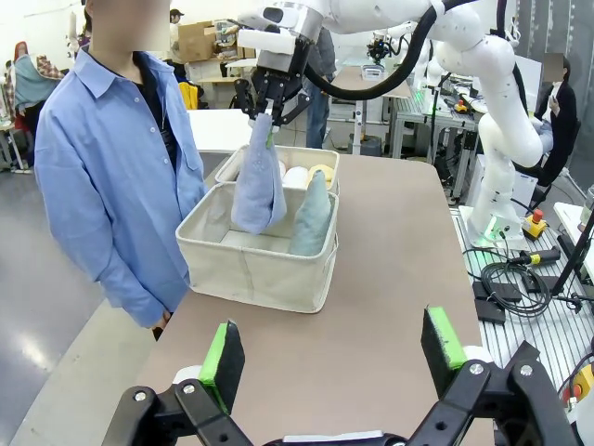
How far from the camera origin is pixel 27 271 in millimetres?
1978

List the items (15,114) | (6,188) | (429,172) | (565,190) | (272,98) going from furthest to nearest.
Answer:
(6,188) > (15,114) > (565,190) > (429,172) > (272,98)

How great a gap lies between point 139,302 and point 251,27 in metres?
0.68

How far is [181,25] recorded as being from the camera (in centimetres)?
350.6

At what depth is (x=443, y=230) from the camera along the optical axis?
2.694ft

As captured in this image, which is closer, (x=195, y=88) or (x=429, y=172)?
(x=429, y=172)

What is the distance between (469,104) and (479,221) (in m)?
1.48

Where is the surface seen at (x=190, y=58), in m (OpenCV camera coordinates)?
(-1.322, -2.127, 3.725)

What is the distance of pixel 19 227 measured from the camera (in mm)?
2462

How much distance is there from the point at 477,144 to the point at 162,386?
8.368 feet

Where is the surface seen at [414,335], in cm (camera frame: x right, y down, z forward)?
(21.7, 19.9, 57.0)

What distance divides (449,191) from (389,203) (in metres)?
2.10

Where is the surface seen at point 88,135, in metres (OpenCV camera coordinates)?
(-0.403, -0.179, 0.551)

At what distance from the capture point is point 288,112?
51.5 cm

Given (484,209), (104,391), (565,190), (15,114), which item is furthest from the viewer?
(15,114)

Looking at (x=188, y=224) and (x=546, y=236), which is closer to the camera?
(x=188, y=224)

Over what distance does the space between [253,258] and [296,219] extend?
131mm

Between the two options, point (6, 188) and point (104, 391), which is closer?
point (104, 391)

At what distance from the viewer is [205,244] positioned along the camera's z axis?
576mm

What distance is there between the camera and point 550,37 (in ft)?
8.78

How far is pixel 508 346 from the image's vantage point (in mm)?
678

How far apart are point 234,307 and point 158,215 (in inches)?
11.53

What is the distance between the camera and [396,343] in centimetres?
56.0
